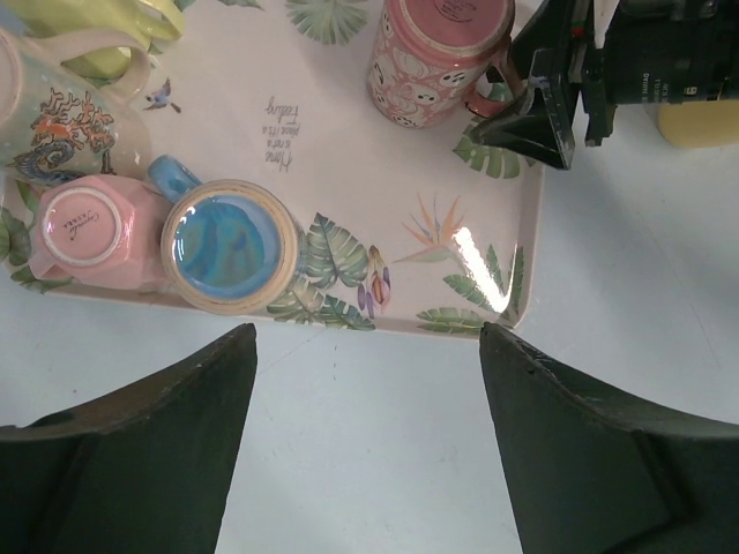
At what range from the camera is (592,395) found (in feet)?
0.28

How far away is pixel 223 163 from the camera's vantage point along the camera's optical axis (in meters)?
0.38

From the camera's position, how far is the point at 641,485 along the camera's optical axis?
6.0 cm

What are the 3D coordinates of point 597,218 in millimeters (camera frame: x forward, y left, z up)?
(421, -210, 58)

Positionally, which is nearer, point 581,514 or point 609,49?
point 581,514

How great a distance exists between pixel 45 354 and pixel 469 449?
14.81 inches

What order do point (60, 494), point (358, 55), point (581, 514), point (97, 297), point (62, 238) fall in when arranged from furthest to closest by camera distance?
point (358, 55), point (97, 297), point (62, 238), point (581, 514), point (60, 494)

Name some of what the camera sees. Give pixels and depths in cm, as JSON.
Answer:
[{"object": "tray", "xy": [348, 151], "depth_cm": 39.4}, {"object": "yellow-green mug", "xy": [105, 23], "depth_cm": 32.5}, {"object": "blue mug", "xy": [228, 245], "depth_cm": 27.3}, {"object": "patterned white mug", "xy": [52, 115], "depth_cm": 26.6}]

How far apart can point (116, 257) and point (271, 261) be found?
0.314 ft

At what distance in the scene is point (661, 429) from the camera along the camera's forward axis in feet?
0.20

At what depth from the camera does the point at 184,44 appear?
1.256 ft

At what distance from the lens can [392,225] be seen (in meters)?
0.40

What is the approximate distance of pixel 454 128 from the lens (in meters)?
0.40

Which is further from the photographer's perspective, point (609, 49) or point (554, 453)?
point (609, 49)

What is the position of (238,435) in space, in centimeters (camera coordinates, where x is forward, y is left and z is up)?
(12.8, 3.8, -4.4)

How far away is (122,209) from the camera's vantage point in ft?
0.89

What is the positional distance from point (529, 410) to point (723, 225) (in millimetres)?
456

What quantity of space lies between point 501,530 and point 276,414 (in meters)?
0.23
